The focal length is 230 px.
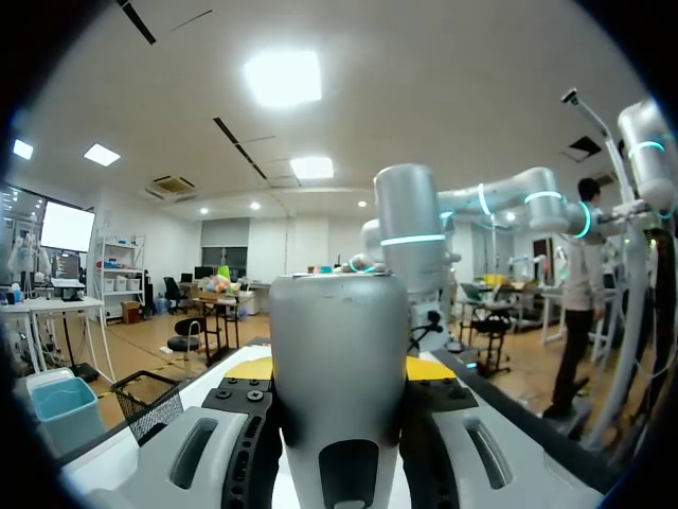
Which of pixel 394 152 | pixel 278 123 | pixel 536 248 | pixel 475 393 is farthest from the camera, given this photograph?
pixel 536 248

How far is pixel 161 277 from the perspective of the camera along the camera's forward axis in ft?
12.930

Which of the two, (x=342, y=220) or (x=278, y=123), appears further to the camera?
(x=342, y=220)

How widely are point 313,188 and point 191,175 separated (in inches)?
87.60

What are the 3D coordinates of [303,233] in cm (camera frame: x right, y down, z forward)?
(-92.6, -64.3, 502.2)

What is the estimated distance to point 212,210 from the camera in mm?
4507

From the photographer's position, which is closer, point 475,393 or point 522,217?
point 475,393

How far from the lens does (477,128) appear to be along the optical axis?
6.254 ft

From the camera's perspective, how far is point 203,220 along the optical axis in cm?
509.0

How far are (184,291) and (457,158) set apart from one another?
20.721 feet

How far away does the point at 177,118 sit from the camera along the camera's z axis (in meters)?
1.526

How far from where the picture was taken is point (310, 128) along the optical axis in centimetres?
222.0

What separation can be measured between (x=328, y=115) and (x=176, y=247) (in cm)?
486.1

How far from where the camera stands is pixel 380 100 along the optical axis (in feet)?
5.663

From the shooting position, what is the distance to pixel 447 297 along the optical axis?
2110 millimetres

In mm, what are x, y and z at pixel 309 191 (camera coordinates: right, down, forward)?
(-624, -1283, 3905)

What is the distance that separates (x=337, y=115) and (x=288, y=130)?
0.614 meters
